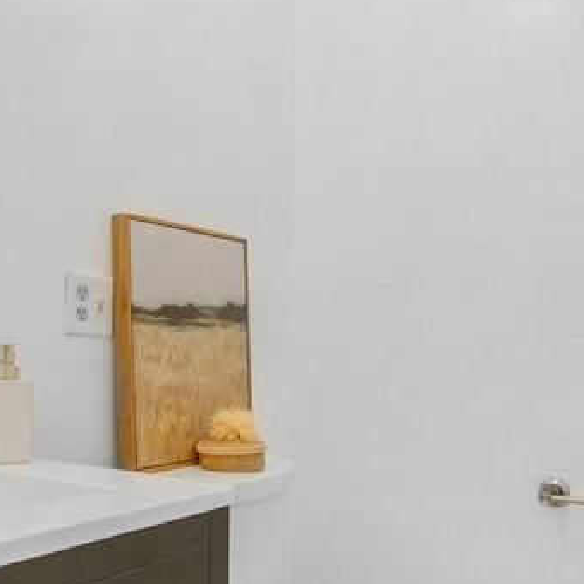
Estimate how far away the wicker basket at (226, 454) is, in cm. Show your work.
Edge pixels: (196, 455), (265, 459)
Actual size: about 14.2 cm
Size in the image = sqrt((265 - 196)^2 + (459 - 455)^2) = 69 px
Focal length: about 760 px
Distance from the camera = focal length * actual size / size in the image = 760 * 14.2 / 69 = 156.4 cm
